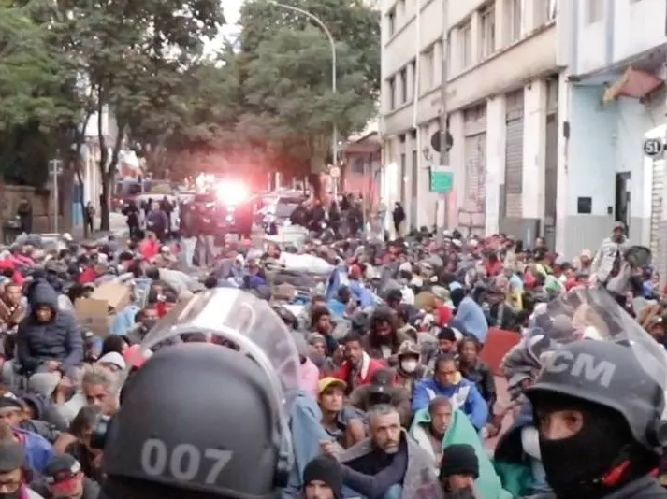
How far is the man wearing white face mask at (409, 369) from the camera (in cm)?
963.3
